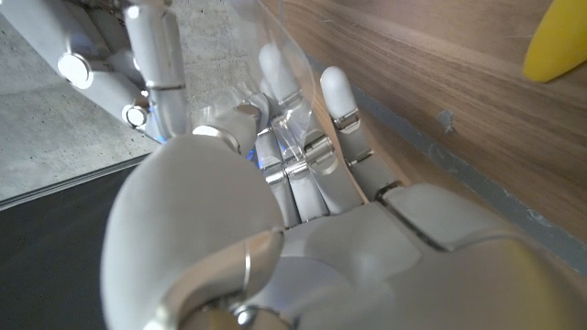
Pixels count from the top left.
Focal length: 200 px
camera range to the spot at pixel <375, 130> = 10.8 inches.
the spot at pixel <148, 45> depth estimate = 3.4 inches.
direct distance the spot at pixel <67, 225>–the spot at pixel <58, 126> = 11.5 inches.
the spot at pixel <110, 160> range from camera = 28.2 inches.
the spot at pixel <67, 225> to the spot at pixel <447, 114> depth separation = 12.7 inches.
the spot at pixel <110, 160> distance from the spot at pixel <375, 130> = 34.0 inches.
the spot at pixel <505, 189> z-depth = 6.3 inches.
